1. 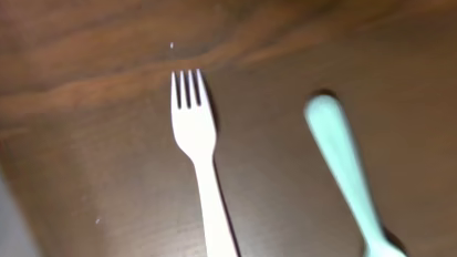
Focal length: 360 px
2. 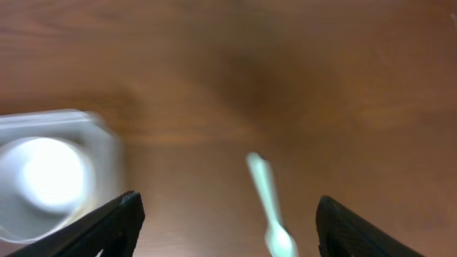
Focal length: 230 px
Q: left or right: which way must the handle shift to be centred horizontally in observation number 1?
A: left
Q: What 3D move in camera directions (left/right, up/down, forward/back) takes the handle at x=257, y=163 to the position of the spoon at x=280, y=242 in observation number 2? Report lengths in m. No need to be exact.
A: right 0.03 / down 0.11 / back 0.03
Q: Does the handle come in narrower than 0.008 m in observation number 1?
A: no
